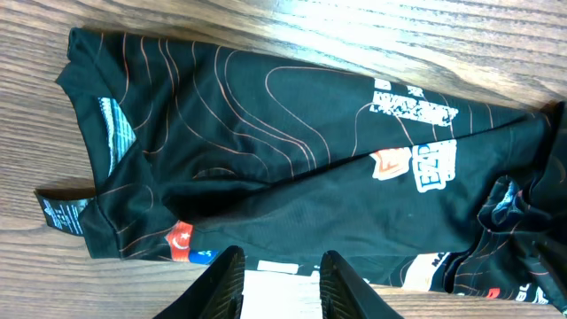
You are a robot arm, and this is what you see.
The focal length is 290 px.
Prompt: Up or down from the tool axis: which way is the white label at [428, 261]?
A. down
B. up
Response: A

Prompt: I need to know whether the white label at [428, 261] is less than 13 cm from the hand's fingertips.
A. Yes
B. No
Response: B

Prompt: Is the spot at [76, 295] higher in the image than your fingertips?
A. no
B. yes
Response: A

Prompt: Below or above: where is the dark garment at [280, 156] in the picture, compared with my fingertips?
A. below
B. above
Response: B

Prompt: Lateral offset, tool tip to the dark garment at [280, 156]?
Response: Left: 0.2 cm

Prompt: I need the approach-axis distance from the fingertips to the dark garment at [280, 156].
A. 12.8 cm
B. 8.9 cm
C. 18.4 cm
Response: B

